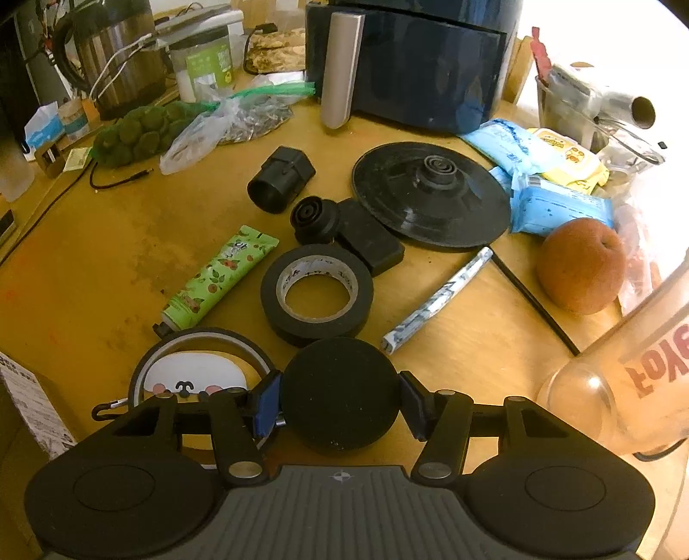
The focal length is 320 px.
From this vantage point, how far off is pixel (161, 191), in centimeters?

28.7 cm.

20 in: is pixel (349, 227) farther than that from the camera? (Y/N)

N.

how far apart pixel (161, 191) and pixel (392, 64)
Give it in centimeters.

28.2 cm.

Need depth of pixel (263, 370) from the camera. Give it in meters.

0.179 m.

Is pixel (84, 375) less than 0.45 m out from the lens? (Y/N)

Y.

